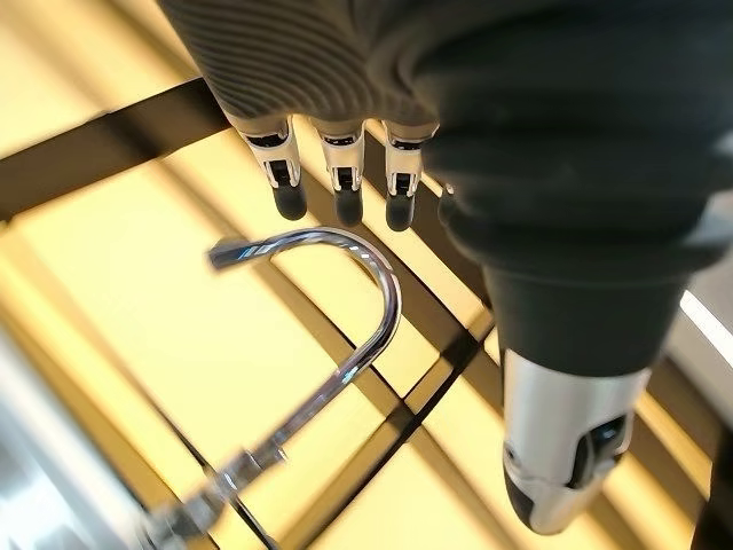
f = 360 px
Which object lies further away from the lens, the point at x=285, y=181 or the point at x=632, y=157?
The point at x=285, y=181
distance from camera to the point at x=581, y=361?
Roughly 7.2 cm
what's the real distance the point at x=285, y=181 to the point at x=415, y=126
Roughly 7.6 cm
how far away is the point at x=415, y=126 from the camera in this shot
Roughly 12.1 cm
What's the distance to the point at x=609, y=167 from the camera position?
Roughly 5.5 cm
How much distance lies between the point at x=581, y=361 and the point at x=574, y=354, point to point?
Roughly 0.2 cm
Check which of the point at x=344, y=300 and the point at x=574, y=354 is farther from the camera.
The point at x=344, y=300
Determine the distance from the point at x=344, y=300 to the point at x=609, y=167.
Roughly 60.6 cm
